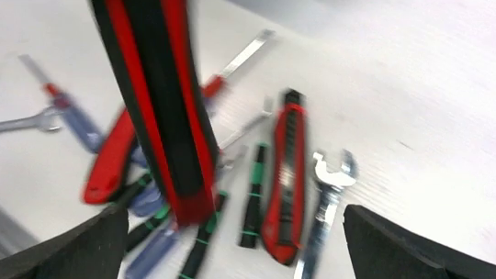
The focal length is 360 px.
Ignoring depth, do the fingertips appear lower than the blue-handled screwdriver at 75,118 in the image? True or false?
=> True.
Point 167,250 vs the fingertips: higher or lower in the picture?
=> Lower.
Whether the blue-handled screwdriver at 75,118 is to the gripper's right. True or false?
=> False.
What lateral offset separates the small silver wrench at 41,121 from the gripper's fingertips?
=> Left by 21.5cm.
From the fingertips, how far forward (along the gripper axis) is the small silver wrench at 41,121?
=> 21.7cm.
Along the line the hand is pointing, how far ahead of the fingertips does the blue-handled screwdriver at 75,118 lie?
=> 20.5cm.
